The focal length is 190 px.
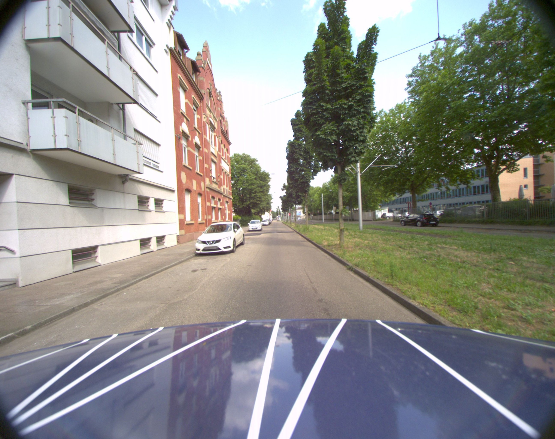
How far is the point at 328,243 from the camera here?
36.2 feet

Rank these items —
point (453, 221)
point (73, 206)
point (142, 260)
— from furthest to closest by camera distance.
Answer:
point (453, 221) → point (142, 260) → point (73, 206)

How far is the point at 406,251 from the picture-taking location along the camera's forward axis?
309 inches

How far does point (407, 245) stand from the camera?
29.8ft

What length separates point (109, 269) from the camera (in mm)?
7042

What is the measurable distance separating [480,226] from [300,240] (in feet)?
54.8

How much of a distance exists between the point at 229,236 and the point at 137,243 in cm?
417

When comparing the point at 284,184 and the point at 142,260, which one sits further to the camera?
the point at 284,184

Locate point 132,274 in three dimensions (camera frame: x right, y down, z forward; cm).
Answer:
(-482, 173, 641)

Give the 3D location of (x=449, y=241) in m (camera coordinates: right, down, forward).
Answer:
(8.27, 0.96, 9.40)

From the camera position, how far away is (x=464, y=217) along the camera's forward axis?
20423 mm

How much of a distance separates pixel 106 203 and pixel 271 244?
8368 millimetres

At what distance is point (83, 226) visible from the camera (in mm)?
6516

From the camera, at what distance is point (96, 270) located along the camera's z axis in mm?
6864

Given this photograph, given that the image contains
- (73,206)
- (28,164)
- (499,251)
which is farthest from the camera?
(499,251)

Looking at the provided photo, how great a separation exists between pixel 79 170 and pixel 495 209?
29496 millimetres

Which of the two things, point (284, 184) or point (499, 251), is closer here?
point (499, 251)

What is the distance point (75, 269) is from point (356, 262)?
9.16 m

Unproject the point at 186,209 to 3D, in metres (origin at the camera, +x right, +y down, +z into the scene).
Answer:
(-6.80, -0.86, 14.39)

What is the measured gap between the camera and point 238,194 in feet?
143

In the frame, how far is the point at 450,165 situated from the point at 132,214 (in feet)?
96.3

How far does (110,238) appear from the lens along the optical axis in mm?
7533

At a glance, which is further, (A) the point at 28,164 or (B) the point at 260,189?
(B) the point at 260,189
